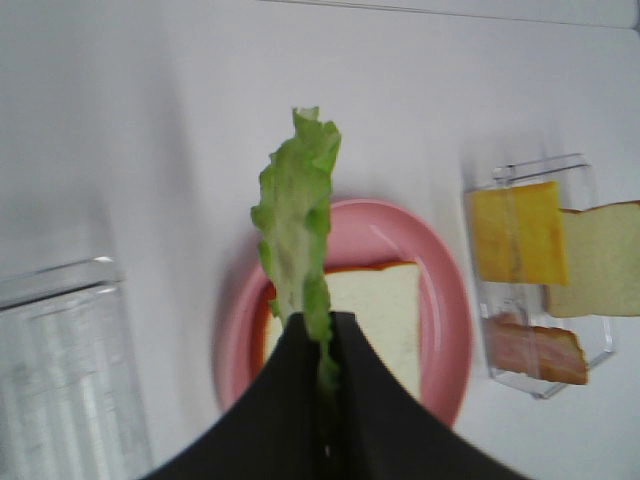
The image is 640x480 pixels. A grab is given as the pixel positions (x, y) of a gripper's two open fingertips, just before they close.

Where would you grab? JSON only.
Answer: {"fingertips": [[523, 176], [534, 288]]}

